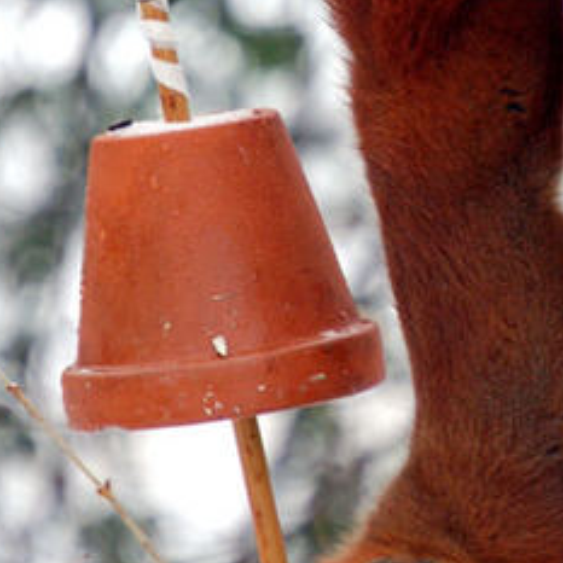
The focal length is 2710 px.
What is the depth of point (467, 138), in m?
0.831
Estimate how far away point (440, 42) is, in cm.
82.6
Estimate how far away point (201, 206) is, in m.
0.779
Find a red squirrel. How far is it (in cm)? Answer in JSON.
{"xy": [453, 122], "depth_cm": 82.9}
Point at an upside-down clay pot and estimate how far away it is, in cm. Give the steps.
Position in the image: (209, 281)
Edge pixels: (180, 124), (235, 414)
Size in pixels = √((235 − 180)² + (414 − 124)²) = 295 px
Physical size ≈ 8.5 cm
Depth = focal length × physical size ÷ size in pixels = 2710 × 8.5 ÷ 295 = 78.1 cm
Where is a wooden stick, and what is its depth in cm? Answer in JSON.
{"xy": [250, 438], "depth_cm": 78.3}
